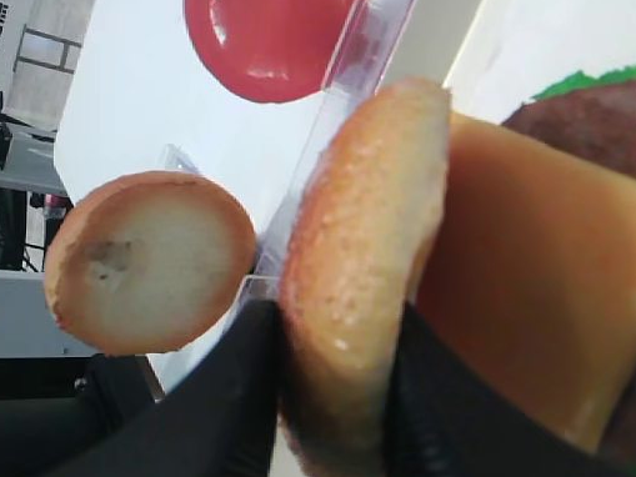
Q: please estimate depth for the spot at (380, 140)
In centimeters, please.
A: 10.4
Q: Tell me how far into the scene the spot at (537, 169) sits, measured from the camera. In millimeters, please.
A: 131
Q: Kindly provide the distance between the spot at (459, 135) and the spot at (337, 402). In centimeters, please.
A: 7.7
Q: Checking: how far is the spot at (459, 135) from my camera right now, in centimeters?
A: 14.8
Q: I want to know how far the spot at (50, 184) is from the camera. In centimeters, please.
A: 117.3
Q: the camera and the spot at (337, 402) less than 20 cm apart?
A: yes
